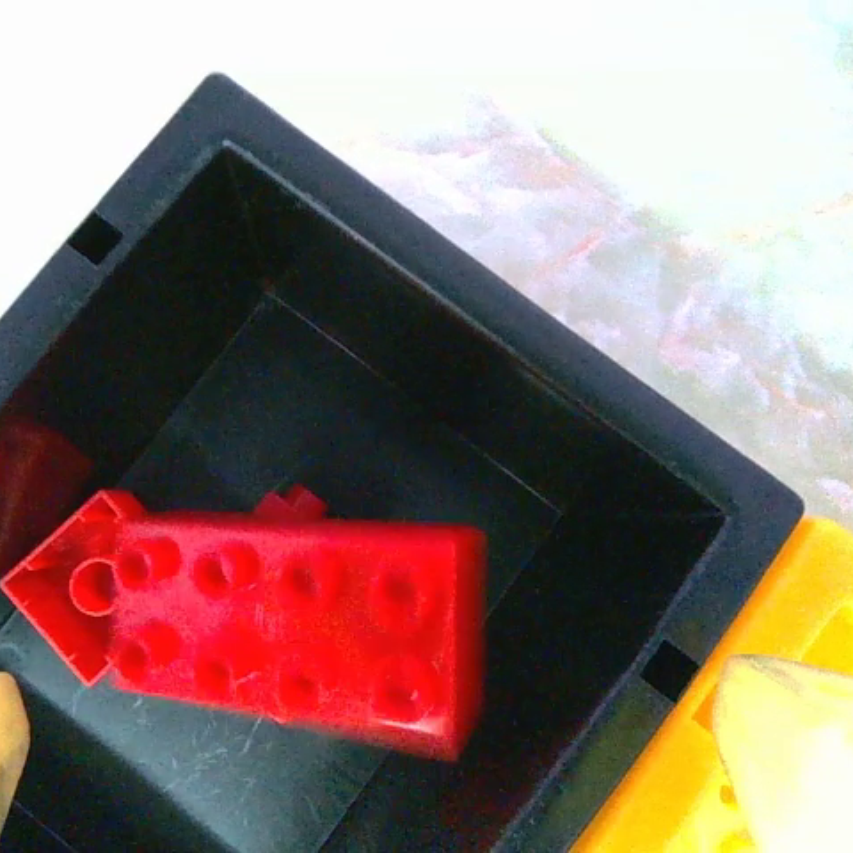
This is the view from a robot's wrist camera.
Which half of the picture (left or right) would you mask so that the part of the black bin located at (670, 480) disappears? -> right
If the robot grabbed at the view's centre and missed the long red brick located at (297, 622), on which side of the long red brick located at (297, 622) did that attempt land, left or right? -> right
